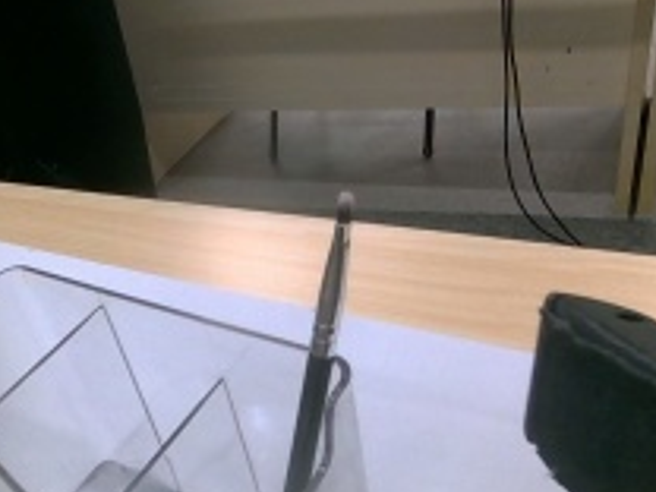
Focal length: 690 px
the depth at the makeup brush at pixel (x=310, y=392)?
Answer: 0.5 feet
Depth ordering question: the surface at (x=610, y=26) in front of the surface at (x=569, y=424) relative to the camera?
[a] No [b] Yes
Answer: [a]
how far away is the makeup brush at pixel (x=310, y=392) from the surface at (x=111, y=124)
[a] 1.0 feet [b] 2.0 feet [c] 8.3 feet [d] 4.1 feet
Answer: [d]
